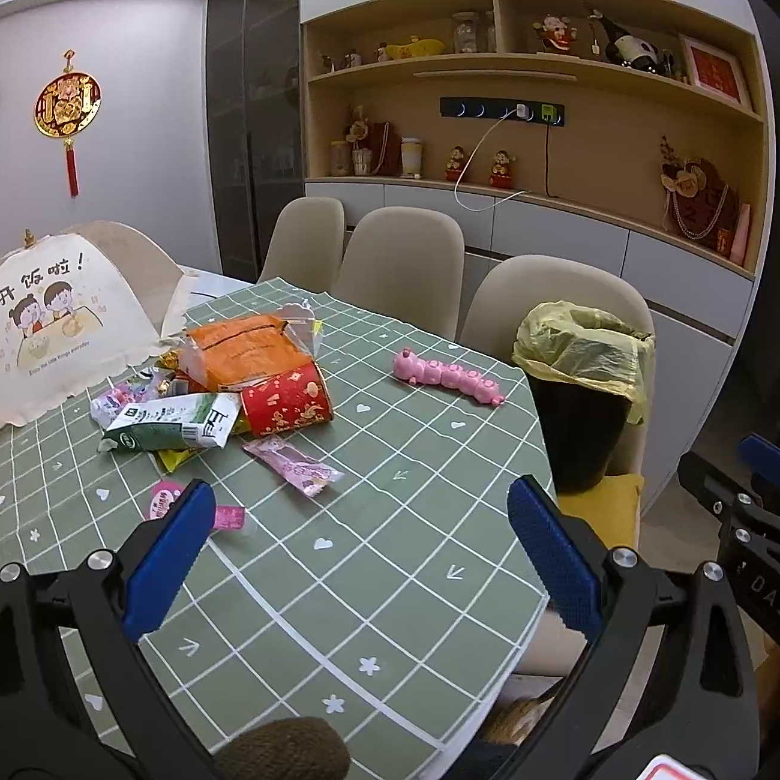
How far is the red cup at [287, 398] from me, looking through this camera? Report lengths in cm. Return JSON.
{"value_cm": 35.3}
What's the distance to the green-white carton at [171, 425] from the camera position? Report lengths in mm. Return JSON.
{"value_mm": 314}
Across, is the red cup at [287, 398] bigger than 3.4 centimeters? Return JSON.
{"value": true}
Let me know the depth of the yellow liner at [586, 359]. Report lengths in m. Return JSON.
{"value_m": 0.427}
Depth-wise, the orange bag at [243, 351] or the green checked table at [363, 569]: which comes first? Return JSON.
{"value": "green checked table"}
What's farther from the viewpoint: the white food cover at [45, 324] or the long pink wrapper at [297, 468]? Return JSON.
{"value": "white food cover"}
